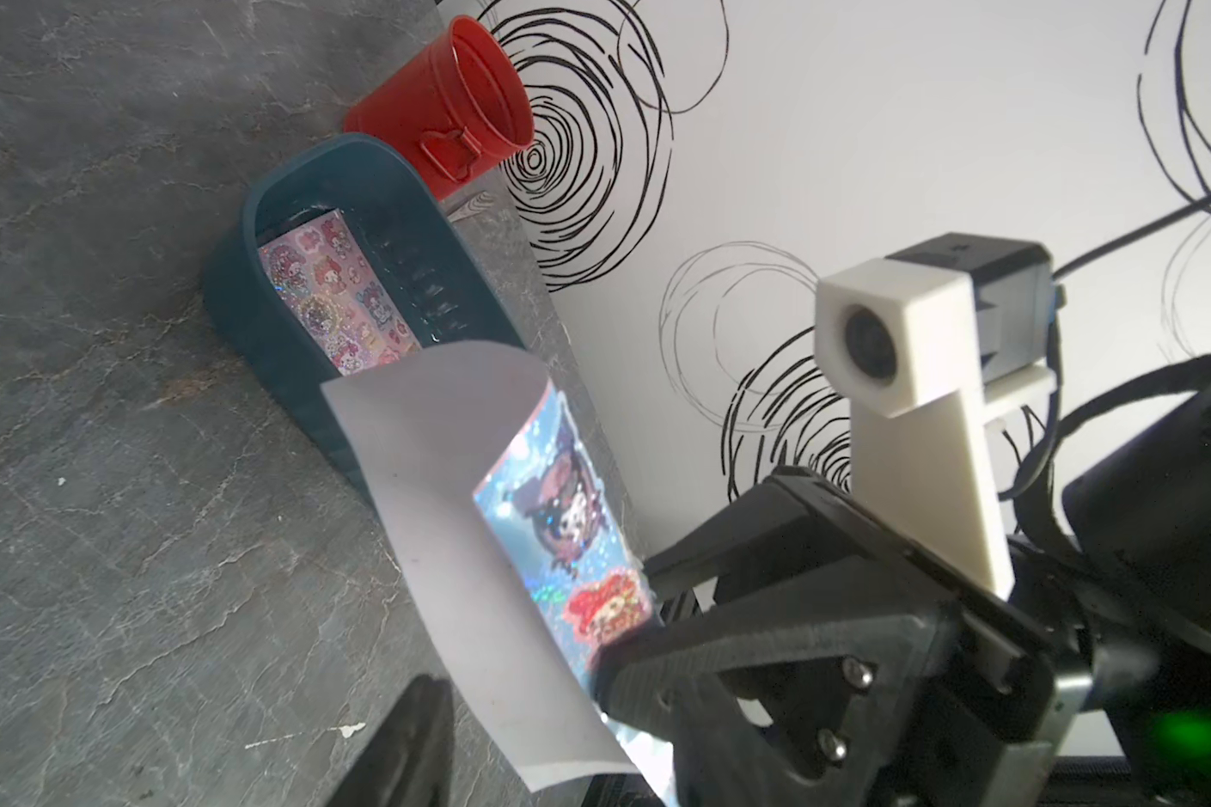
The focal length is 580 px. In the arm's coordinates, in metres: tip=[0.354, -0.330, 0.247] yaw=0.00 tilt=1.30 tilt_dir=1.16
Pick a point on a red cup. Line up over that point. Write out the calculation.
Red cup: pixel (449, 111)
Where the gripper would land: (9, 755)
Error right in the picture ≈ 0.058 m
Error up in the picture ≈ 0.356 m
Picture right, in the arm's axes = (cos(yaw), sin(yaw)) = (cos(0.00), sin(0.00)) = (1.000, 0.000)
Picture up, in the arm's axes = (-sin(yaw), cos(yaw)) = (0.000, 1.000)
Move = error right × picture right + error up × picture up = 0.058 × (1.000, 0.000) + 0.356 × (0.000, 1.000) = (0.058, 0.356) m
New position = tip + move = (0.354, -0.330) + (0.058, 0.356) = (0.412, 0.026) m
Distance to move = √(0.058² + 0.356²) = 0.361 m
Already lined up (within 0.02 m)? 0.361 ≥ 0.02, so no
